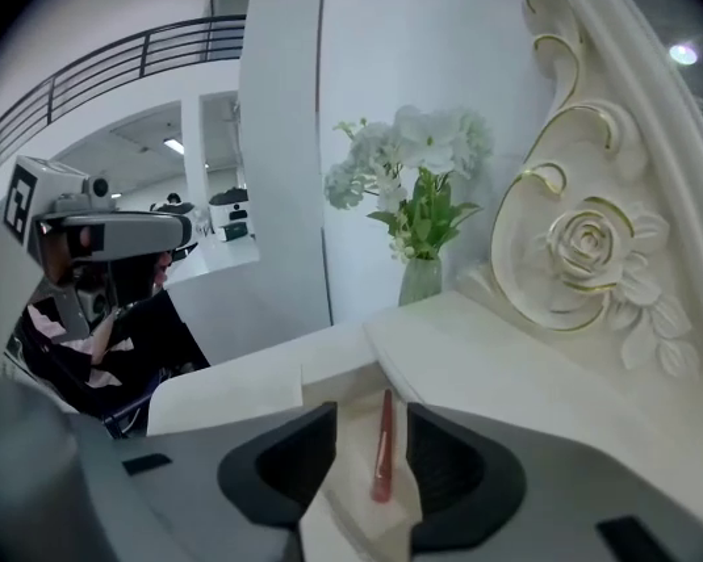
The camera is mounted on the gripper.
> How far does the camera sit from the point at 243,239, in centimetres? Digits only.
101.9
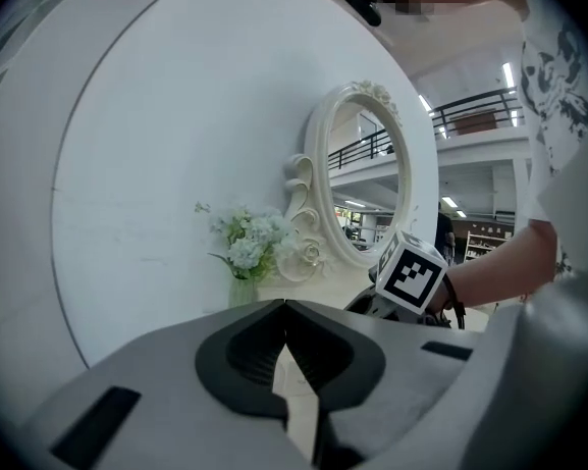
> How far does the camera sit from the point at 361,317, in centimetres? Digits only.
8.0
